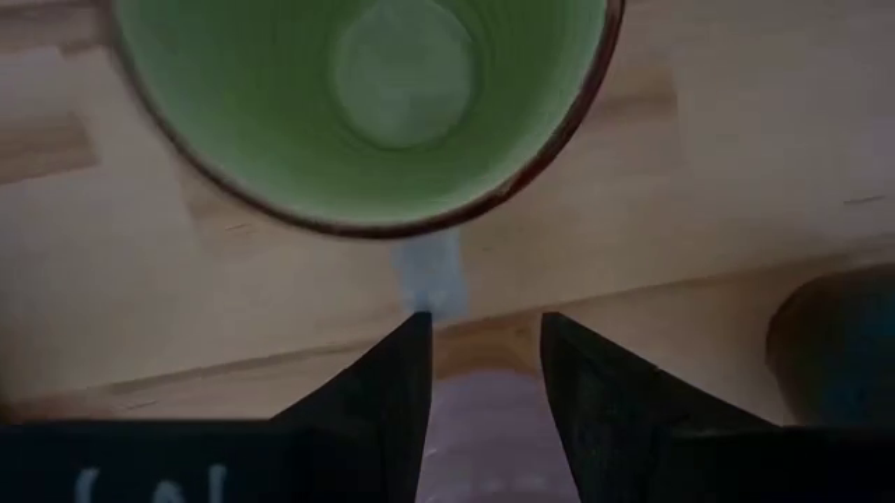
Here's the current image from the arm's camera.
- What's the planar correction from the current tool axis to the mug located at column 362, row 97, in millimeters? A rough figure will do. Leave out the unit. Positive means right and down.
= [-44, -53]
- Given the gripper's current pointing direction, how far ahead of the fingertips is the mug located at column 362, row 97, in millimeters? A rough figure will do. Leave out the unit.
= 88
